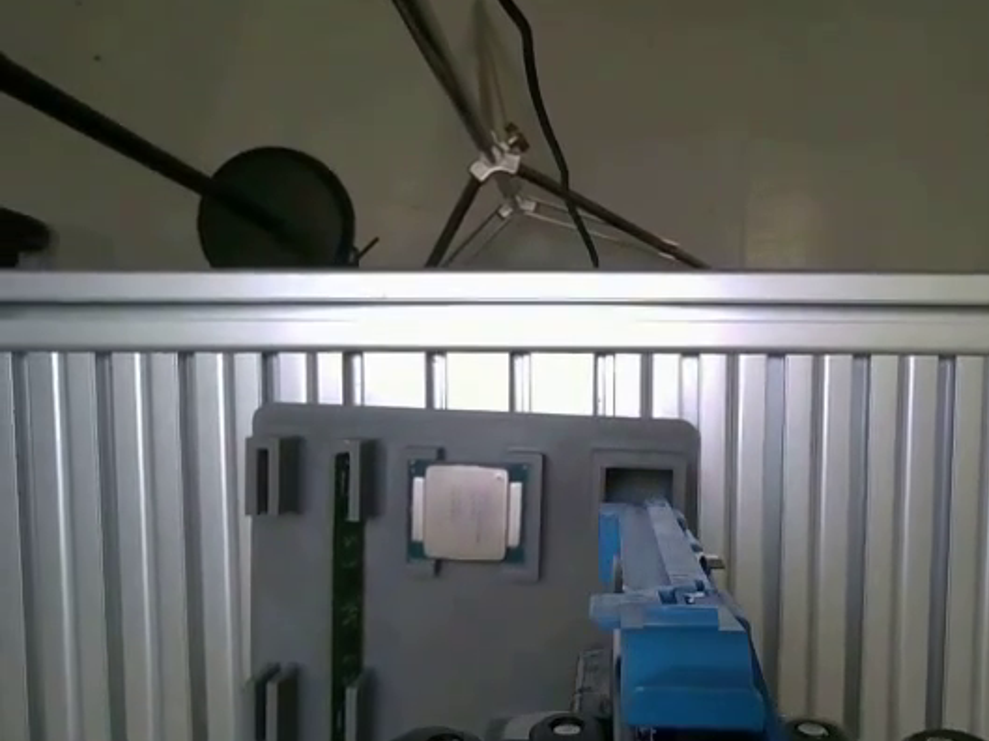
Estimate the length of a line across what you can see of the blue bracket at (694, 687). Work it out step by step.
Physical span ≈ 2.2 cm
Edges: (616, 700), (762, 677)
Span in pixels = √((762 − 616)² + (700 − 677)²) = 148 px
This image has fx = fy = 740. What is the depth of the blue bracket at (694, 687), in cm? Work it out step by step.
Distance = focal length × physical span ÷ span in pixels = 740 × 2.2 ÷ 148 = 11.0 cm
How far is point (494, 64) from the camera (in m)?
1.14
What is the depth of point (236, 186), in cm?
109.5
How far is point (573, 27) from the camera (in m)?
1.13
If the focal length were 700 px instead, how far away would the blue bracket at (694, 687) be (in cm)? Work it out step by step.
Distance = focal length × physical span ÷ span in pixels = 700 × 2.2 ÷ 148 = 10.4 cm
